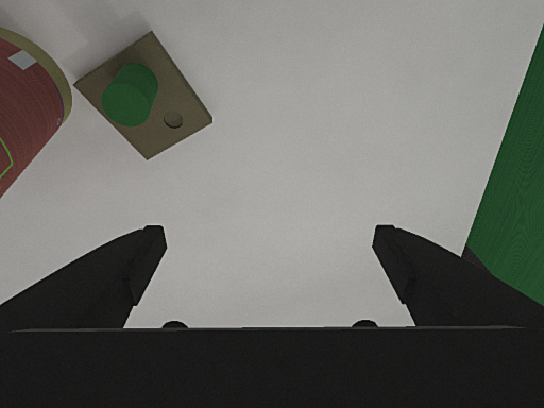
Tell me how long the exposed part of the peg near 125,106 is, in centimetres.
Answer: Around 3.7 cm
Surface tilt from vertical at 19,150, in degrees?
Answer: Around 0 degrees
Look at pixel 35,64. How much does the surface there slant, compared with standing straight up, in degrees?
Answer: Around 0 degrees
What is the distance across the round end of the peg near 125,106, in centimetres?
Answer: Around 2.3 cm
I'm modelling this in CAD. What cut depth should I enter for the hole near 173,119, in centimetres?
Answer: Around 0.3 cm
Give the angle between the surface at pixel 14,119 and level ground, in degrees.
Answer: Around 90 degrees
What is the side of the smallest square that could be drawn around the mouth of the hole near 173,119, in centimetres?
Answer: Around 1.3 cm
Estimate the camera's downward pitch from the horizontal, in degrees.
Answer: Around 48 degrees
